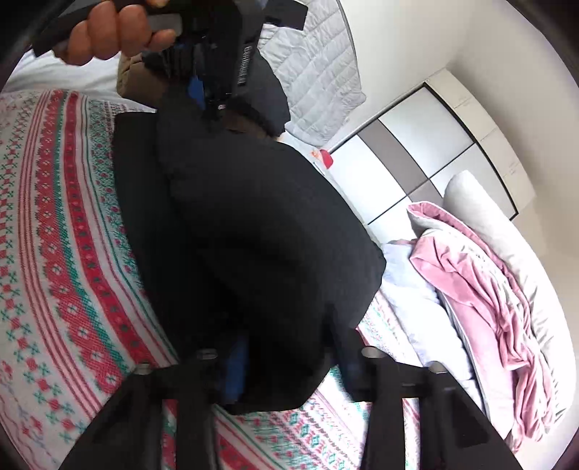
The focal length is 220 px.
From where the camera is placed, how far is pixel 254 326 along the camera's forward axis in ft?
0.35

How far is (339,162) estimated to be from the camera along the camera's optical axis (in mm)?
2096

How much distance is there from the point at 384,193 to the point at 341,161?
537mm

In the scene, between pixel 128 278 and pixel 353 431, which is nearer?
pixel 128 278

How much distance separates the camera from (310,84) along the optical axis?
33.04 inches

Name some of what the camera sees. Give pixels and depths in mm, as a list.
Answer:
- wardrobe (415, 152): 1837 mm

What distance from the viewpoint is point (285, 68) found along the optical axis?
2.149ft

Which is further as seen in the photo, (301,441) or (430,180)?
(430,180)

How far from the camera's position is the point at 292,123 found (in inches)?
41.01

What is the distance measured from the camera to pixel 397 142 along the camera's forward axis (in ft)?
6.21

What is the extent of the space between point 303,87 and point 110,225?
1.04m

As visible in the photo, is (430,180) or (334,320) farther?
(430,180)

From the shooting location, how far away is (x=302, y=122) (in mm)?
1097

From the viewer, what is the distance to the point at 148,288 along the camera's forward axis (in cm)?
11.9

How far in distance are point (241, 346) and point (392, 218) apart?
2.15 meters

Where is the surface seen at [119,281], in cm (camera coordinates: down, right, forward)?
(1.8, -10.4, 10.6)

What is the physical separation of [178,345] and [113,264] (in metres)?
0.07

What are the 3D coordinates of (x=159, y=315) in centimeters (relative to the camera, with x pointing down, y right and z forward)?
(3.9, -8.0, 11.5)
